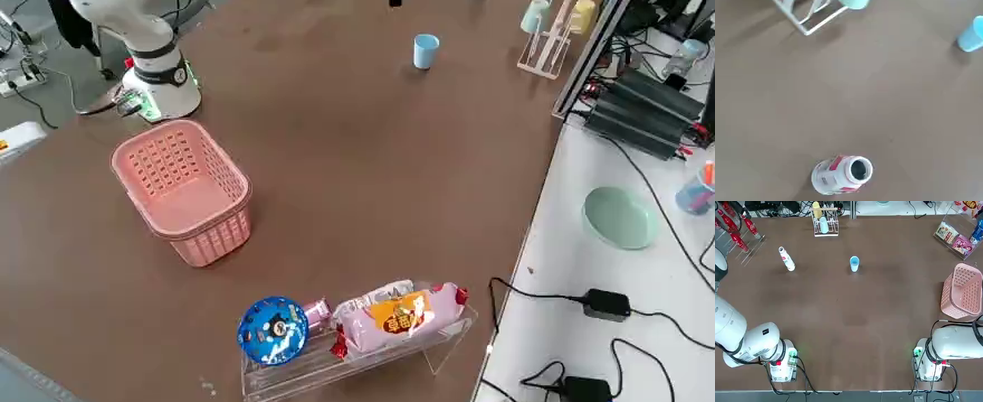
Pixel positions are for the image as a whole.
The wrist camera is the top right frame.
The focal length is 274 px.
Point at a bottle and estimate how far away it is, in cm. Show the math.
Position in the image: (841, 174)
Edges: (839, 156), (844, 192)
Apparent size = √((844 − 839)² + (192 − 156)²) = 36 px
Actual size ≈ 5.6 cm
Depth = focal length × actual size / apparent size = 274 × 5.6 / 36 = 42.6 cm
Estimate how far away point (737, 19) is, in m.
0.546
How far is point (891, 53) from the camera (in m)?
0.684
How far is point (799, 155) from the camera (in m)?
0.539
